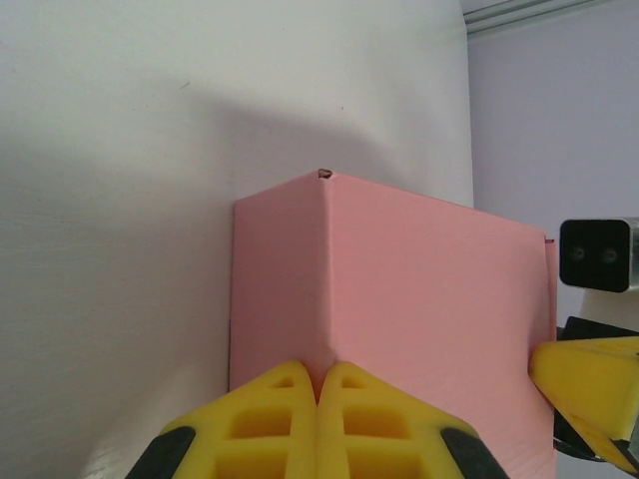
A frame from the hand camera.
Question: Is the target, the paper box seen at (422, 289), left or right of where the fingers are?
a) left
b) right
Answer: b) right

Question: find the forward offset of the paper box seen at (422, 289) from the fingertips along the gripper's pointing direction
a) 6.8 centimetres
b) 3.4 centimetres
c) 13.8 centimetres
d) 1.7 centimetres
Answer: b) 3.4 centimetres

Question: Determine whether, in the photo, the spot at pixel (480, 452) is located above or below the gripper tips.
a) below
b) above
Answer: a) below

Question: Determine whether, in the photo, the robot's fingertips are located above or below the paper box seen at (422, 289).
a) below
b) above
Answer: a) below

